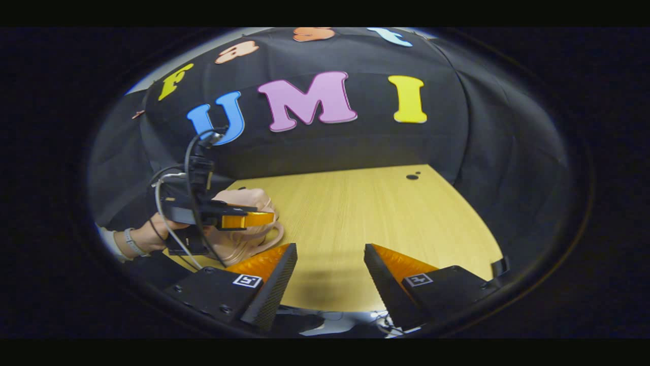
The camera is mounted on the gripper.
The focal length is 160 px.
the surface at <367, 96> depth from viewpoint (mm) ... 473
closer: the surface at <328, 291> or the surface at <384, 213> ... surface at <328, 291>
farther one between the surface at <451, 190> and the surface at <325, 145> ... surface at <325, 145>
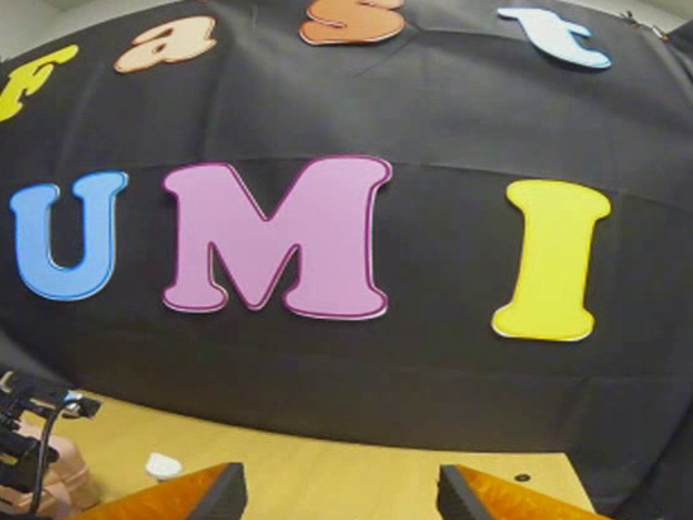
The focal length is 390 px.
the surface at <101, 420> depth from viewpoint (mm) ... 635
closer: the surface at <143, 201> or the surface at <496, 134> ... surface at <496, 134>
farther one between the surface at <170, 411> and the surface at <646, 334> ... surface at <170, 411>
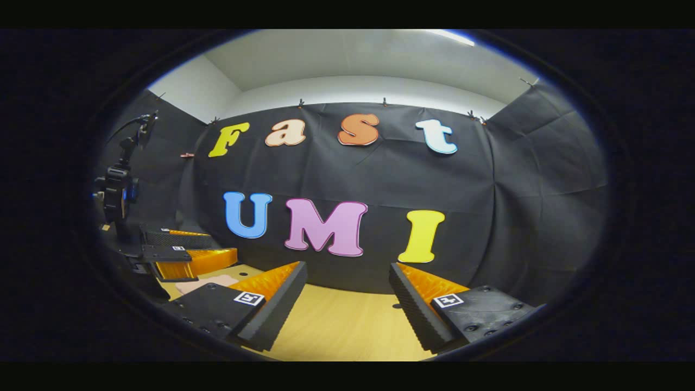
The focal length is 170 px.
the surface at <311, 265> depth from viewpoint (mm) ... 747
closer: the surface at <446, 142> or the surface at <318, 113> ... surface at <446, 142>
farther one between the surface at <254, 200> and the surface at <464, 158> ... surface at <254, 200>
